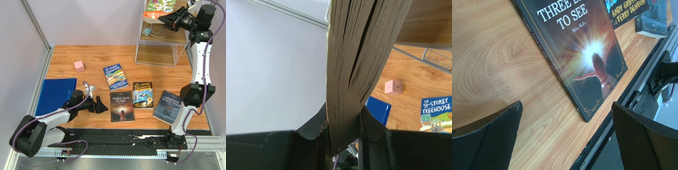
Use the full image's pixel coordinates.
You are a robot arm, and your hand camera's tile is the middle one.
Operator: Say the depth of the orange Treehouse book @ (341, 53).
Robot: 7.5 centimeters
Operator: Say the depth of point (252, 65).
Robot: 85.3 centimeters
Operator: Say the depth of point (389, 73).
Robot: 83.9 centimeters
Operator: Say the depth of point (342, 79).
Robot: 8.3 centimeters
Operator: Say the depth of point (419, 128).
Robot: 57.5 centimeters
